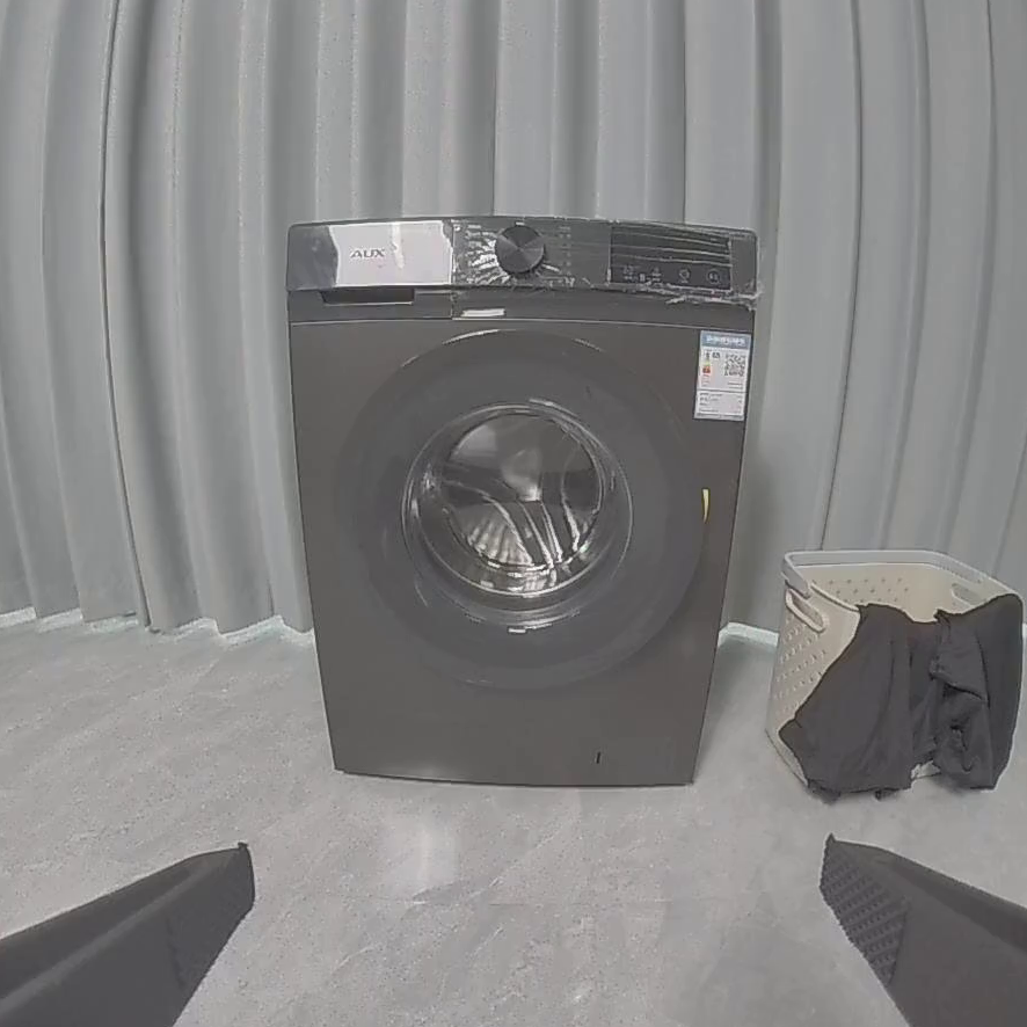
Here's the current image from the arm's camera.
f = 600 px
Of the dark garment near [915, 691] and the washing machine near [521, 400], which object has the smaller physical size? the dark garment
For the washing machine near [521, 400] to reach the laundry basket near [915, 580], which vertical direction in the image does it need to move? down
Is the washing machine near [521, 400] on the right-hand or left-hand side of the dark garment near [915, 691] in this picture? left
